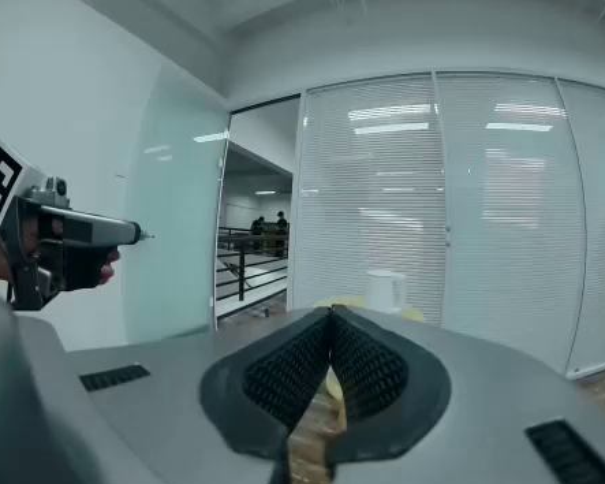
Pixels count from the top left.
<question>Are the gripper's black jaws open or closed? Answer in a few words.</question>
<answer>Closed, or nearly so</answer>
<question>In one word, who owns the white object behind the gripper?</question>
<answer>Unknown</answer>
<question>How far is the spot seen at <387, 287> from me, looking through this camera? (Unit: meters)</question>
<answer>0.91m</answer>
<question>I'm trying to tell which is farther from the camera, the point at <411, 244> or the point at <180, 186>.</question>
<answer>the point at <180, 186></answer>
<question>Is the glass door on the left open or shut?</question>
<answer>The glass door is open.</answer>
